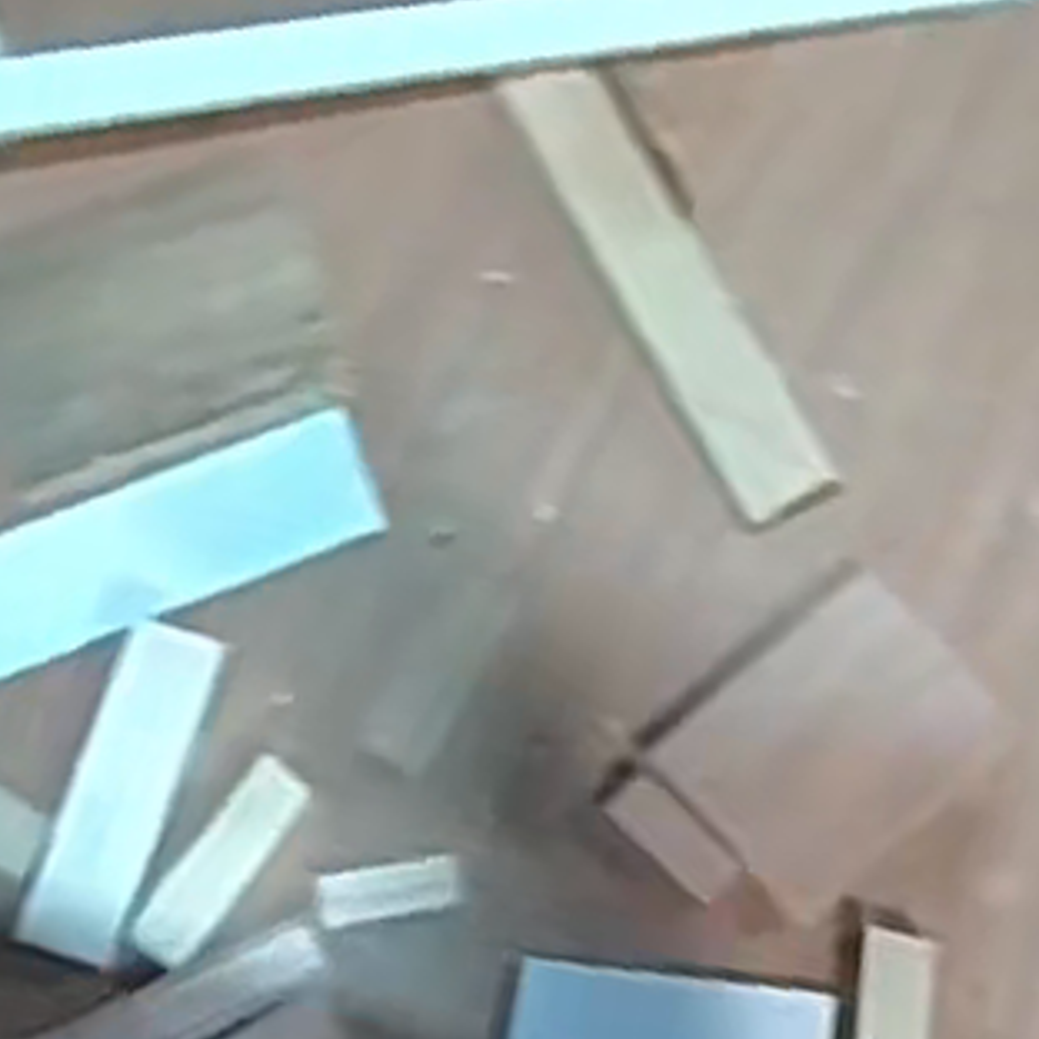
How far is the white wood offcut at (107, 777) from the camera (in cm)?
67.7
